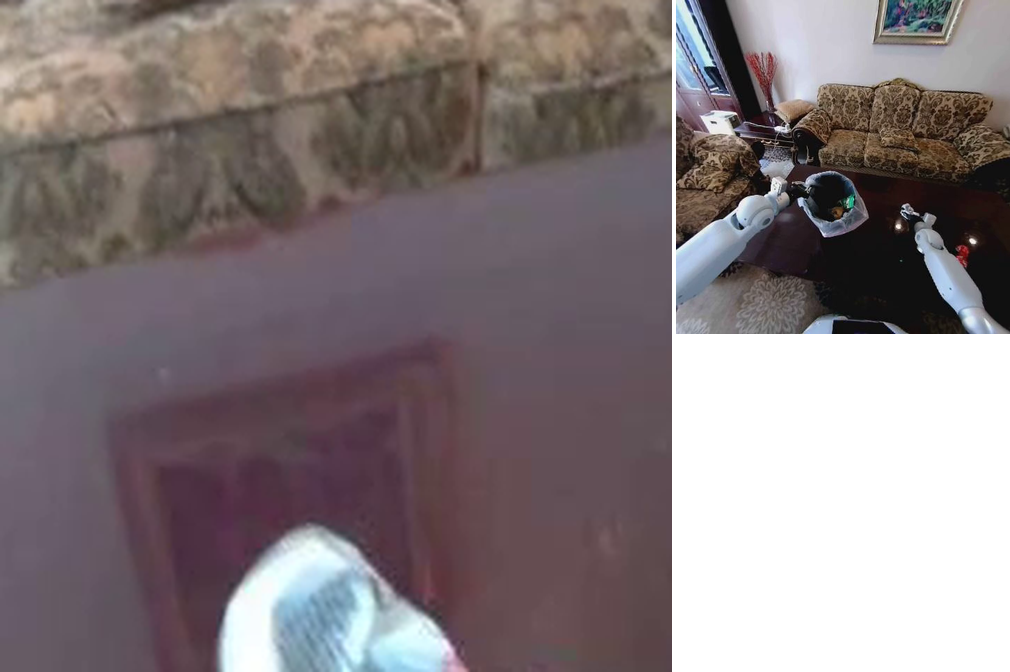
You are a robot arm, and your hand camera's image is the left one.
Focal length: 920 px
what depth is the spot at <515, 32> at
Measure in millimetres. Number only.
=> 997
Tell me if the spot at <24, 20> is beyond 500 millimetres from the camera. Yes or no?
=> yes
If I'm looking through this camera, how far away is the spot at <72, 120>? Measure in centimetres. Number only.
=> 92.9
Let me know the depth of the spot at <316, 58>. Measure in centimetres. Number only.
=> 95.4
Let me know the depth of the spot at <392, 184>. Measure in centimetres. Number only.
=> 96.9
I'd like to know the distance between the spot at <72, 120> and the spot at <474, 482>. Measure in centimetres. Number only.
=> 65.0
